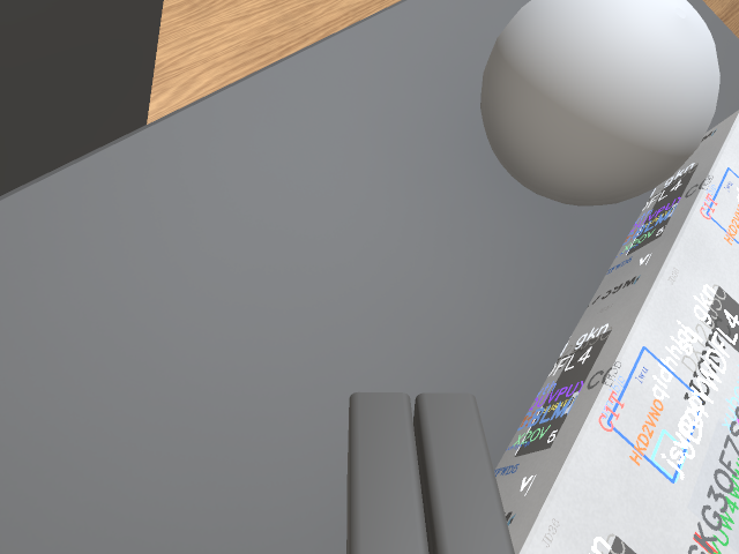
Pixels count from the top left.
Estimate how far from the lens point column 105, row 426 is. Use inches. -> About 5.4 in.
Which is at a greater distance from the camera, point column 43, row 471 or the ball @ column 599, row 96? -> My answer is the ball @ column 599, row 96.
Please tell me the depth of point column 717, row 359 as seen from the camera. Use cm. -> It's 16.9 cm away.
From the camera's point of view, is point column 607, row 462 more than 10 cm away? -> Yes.
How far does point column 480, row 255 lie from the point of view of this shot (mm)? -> 195 mm from the camera.
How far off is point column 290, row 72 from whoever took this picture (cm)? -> 19.5 cm or so.
